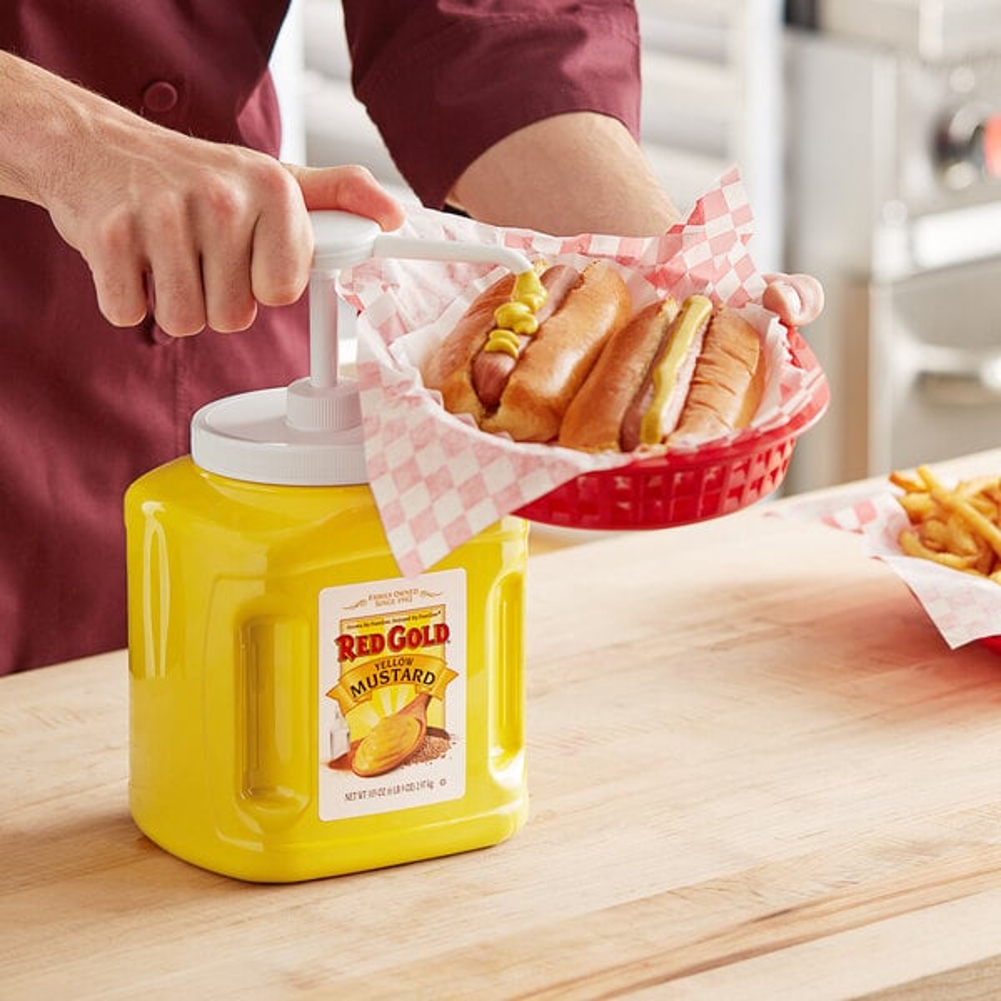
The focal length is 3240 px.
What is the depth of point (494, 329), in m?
1.432
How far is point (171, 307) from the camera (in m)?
1.351
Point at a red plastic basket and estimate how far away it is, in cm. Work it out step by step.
Position in the image: (684, 474)
Edges: (528, 518), (828, 401)
Size in pixels = √((828 - 528)² + (518 - 401)²) = 322 px
Actual size ≈ 13.7 cm
Depth = focal length · actual size / size in pixels = 3240 · 13.7 / 322 = 137.9 cm
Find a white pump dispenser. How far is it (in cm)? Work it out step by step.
Position in the image: (326, 396)
Edges: (242, 479), (409, 239)
Size in pixels = √((409 - 242)² + (479 - 239)²) = 292 px
Actual size ≈ 12.5 cm
Depth = focal length · actual size / size in pixels = 3240 · 12.5 / 292 = 138.7 cm
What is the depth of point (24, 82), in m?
1.432
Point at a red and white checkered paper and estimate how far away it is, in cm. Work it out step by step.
Position in the image: (479, 464)
Edges: (366, 447), (749, 237)
Size in pixels = √((749 - 366)² + (447 - 237)²) = 437 px
Actual size ≈ 19.2 cm
Depth = focal length · actual size / size in pixels = 3240 · 19.2 / 437 = 142.4 cm
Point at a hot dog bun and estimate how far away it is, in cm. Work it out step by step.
Position in the image: (539, 356)
Edges: (451, 411), (624, 284)
Size in pixels = √((624 - 451)² + (411 - 284)²) = 215 px
Actual size ≈ 9.4 cm
Depth = focal length · actual size / size in pixels = 3240 · 9.4 / 215 = 141.7 cm
